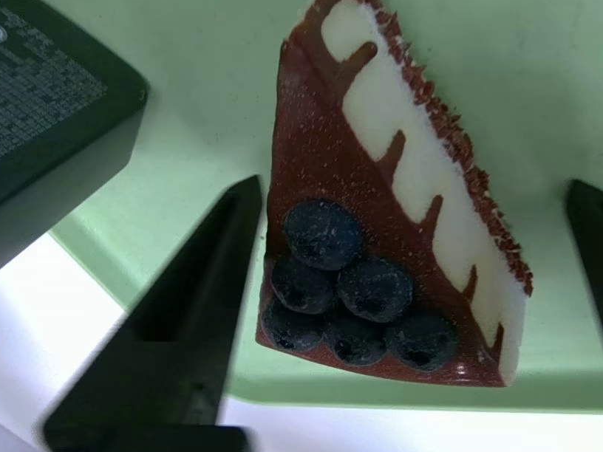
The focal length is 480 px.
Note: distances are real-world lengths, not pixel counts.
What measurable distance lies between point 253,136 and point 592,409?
0.469 ft

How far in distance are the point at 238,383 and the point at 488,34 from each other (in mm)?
212

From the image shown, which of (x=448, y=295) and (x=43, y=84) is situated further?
(x=43, y=84)

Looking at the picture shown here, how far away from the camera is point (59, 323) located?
0.318 metres

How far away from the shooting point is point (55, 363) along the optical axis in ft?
1.222

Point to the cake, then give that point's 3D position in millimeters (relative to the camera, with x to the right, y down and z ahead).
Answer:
[368, 193], at (13, -6, 88)

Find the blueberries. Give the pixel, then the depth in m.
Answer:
(375, 289), 0.095 m

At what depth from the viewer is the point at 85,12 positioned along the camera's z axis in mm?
149

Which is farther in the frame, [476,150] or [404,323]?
[476,150]

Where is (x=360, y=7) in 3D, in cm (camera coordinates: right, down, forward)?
(1.2, -4.3, 9.2)

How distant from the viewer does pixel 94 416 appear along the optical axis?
67mm

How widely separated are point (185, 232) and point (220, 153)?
49mm

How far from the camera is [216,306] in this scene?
9.0 centimetres

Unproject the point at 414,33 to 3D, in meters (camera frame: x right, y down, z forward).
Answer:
(0.027, -0.045, 0.109)

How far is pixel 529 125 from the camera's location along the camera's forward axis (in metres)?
0.109

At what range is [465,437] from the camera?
0.214 metres

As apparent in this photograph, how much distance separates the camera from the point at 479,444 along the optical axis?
213 millimetres

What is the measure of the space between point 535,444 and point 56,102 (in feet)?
0.709

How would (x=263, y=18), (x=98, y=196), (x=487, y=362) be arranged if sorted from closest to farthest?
(x=487, y=362) → (x=263, y=18) → (x=98, y=196)
